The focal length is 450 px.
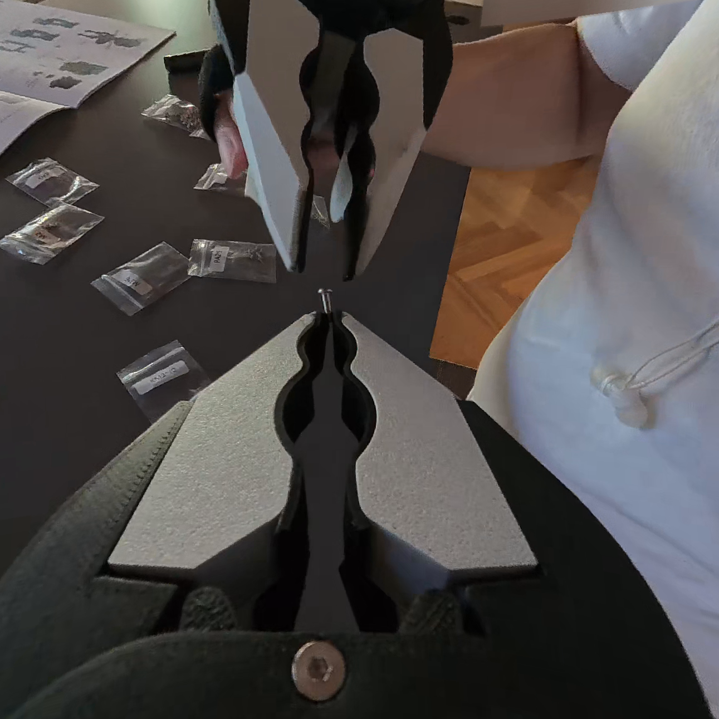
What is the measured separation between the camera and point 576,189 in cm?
236.0

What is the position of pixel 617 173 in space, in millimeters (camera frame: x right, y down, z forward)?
(134, -97, 243)

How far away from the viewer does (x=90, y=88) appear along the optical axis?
43.3cm

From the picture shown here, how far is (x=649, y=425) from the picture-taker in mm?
213

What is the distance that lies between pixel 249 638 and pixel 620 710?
4.2 cm

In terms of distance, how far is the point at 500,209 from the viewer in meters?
2.188

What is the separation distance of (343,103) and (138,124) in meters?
0.330

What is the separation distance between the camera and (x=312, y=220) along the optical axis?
352mm

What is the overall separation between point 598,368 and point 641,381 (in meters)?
0.024

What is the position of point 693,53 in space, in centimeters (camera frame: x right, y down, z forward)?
(14.7, -13.6, 20.8)

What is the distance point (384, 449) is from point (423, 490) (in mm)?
11

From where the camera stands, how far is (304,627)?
0.634 ft

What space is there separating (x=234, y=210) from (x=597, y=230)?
0.836 feet

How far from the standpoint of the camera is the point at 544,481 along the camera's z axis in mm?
80

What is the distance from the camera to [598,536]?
7.1 cm

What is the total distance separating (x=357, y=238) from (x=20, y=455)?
0.681 ft

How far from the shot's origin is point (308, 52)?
0.151m

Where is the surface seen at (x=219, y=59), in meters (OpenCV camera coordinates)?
(-0.054, -0.114, 0.166)
